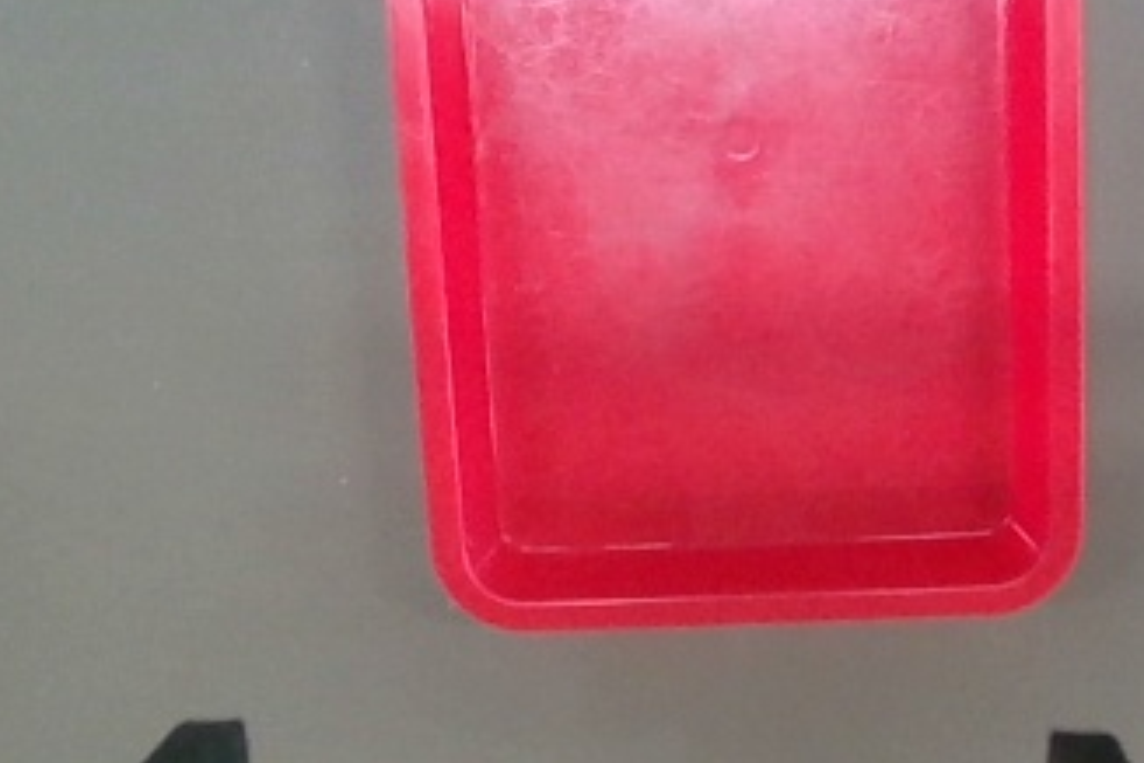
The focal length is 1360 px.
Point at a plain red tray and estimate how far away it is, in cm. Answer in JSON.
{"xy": [736, 71], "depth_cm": 54.9}
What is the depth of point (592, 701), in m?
0.591
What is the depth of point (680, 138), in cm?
55.4
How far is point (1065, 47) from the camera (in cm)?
52.7
